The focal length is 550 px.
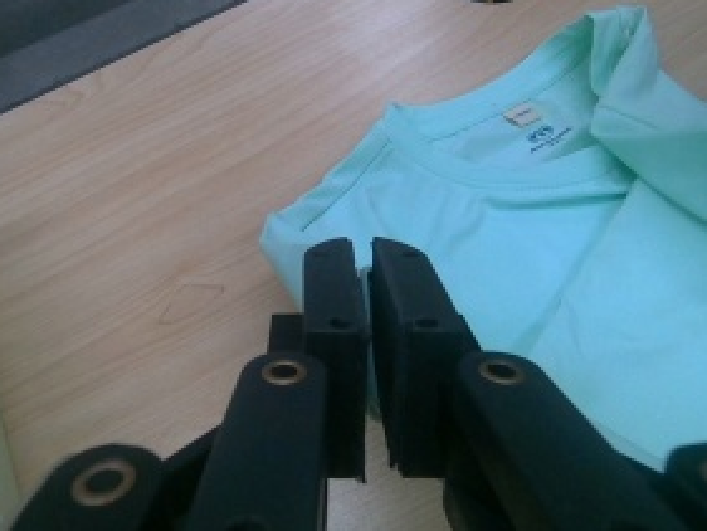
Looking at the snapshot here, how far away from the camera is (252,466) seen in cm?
5.5

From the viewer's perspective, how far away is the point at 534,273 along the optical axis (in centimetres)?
23.2

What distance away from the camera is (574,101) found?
0.918 ft

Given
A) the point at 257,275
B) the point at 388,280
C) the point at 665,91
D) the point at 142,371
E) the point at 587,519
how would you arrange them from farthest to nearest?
1. the point at 665,91
2. the point at 257,275
3. the point at 142,371
4. the point at 388,280
5. the point at 587,519

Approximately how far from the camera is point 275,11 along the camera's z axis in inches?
13.39

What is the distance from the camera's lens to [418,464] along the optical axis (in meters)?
0.083

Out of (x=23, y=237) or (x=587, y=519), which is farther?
(x=23, y=237)

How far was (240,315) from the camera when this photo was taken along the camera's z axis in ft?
0.755

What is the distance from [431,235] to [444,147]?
2.00 inches

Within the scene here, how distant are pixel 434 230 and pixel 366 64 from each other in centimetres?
12.0

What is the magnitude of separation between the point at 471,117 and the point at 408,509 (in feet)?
0.603

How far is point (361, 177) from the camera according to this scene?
0.855ft

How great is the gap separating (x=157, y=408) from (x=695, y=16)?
1.116 ft

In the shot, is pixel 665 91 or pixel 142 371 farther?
pixel 665 91

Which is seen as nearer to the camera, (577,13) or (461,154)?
(461,154)

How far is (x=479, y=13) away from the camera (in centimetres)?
32.4

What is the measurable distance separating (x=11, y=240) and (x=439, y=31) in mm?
260

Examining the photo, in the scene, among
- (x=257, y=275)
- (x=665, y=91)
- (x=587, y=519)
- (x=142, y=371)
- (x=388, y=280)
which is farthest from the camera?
(x=665, y=91)

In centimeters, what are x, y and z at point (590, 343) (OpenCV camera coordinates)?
(8.8, 2.9, 21.4)

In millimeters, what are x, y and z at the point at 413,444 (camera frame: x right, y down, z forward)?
(9, 26, 82)

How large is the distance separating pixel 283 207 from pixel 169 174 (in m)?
0.066

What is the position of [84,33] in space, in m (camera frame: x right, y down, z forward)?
(-0.676, -0.582, 1.299)

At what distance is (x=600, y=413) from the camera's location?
0.200m
